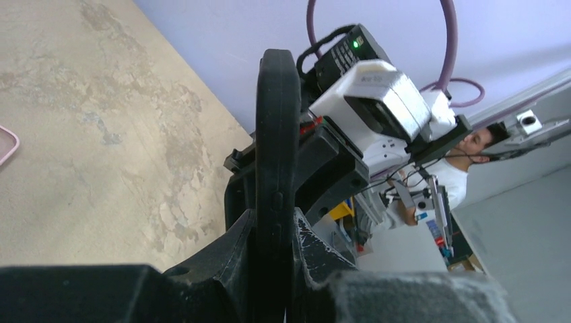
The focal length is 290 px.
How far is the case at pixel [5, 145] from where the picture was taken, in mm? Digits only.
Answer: 297
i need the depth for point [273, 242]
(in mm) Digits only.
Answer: 91
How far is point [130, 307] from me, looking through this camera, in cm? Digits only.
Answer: 3.0
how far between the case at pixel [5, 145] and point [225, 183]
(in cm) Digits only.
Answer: 34.8
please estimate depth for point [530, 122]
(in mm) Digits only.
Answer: 734
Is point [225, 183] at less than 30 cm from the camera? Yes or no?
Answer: no
